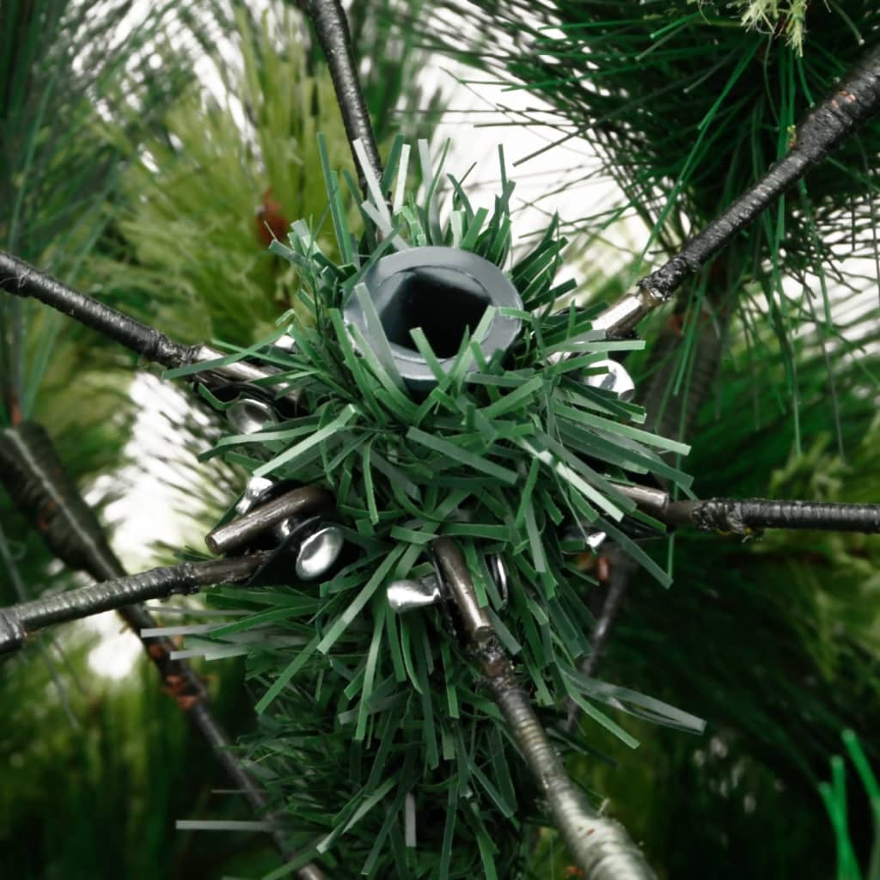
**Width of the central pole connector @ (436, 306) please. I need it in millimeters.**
32

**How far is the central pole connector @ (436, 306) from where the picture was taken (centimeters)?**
33.0

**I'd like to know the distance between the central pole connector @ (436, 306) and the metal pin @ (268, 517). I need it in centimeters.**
4.9

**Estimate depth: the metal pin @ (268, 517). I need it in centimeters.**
32.5

